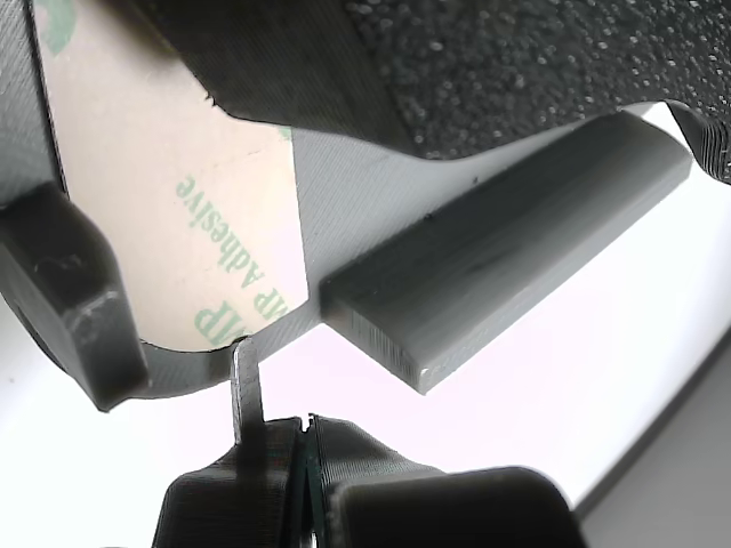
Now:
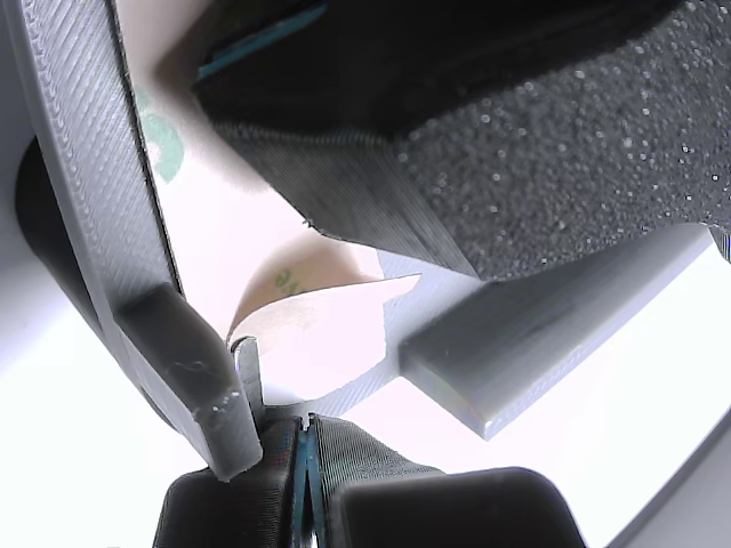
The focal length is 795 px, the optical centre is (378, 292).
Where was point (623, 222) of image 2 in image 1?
[593, 87]
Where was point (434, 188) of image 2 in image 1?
[363, 6]
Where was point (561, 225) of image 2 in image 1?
[519, 82]
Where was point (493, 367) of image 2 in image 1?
[429, 308]
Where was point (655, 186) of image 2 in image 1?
[633, 39]
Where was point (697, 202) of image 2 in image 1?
[681, 71]
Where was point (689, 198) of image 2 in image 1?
[672, 63]
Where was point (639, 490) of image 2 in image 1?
[575, 483]
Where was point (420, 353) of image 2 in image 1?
[345, 292]
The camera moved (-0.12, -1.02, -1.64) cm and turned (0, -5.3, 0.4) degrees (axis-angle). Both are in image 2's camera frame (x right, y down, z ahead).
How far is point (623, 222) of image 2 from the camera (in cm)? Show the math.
Match in image 1: (593, 87)
Lens distortion: too large to triangulate
Estimated depth ~ 7.6 cm
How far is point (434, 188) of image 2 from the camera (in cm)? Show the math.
Match in image 1: (363, 6)
Lens distortion: too large to triangulate
Estimated depth ~ 6.5 cm
